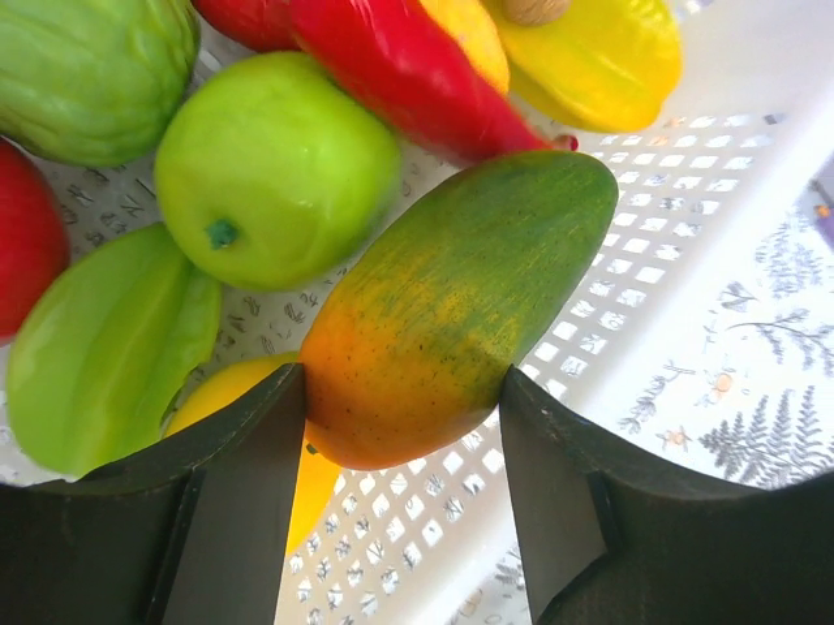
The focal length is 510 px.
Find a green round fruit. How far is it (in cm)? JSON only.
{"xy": [276, 172], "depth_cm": 14.6}
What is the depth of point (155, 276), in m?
0.18
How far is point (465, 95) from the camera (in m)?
0.15
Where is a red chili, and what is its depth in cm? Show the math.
Position in the image: (381, 48)
Endpoints: (380, 116), (453, 40)
Size in pixels = √((453 − 380)² + (116 − 40)²) = 105 px
Actual size ≈ 3.0 cm
Depth = focal length × actual size / size in pixels = 510 × 3.0 / 105 = 14.6 cm
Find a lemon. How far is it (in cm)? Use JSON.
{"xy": [232, 380], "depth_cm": 18.1}
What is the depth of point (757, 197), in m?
0.16
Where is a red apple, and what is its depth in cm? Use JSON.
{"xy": [35, 244], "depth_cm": 16.1}
